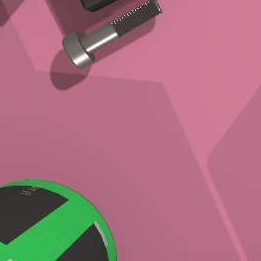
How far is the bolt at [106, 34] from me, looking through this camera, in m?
0.281 meters.
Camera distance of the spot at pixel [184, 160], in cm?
29.1 centimeters.
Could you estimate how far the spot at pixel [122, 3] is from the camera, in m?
0.290 meters.
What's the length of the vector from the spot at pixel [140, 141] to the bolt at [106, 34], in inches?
2.0 inches.
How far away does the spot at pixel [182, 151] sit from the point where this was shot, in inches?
11.5 inches.
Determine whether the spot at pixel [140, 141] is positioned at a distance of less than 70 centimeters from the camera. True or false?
True.
